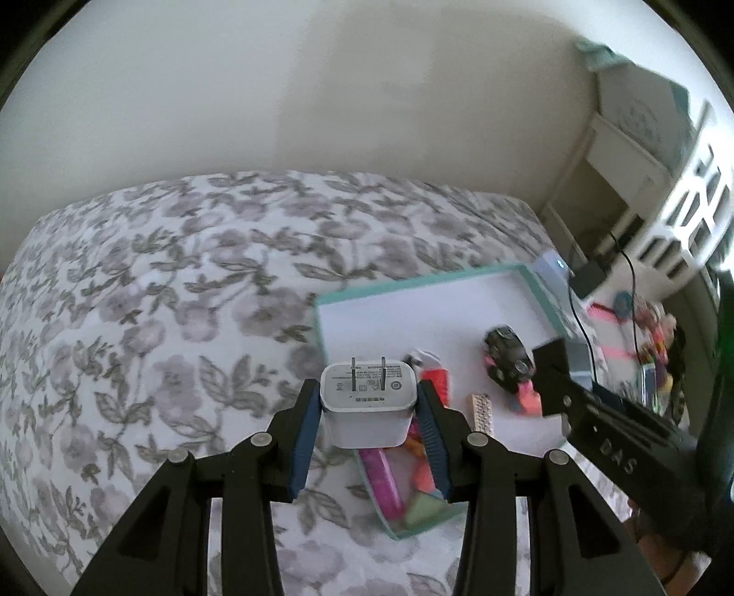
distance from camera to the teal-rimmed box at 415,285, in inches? About 11.9 in.
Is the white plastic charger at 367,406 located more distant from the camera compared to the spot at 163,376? No.
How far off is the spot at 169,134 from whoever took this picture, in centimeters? Around 34.1 cm.
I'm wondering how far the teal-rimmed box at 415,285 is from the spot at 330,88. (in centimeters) Just about 35.5 cm.
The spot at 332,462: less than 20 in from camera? Yes.
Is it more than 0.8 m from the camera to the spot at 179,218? No.
